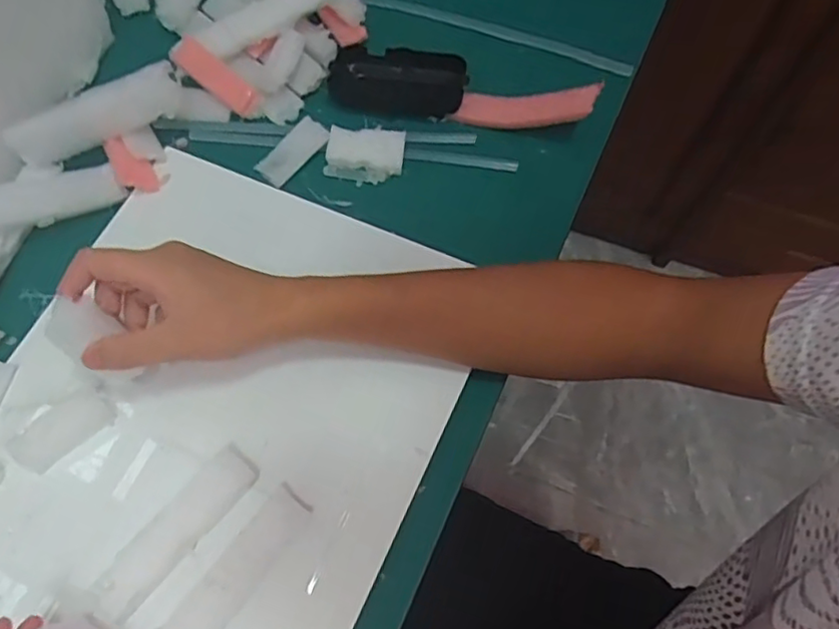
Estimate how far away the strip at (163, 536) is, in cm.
38.4
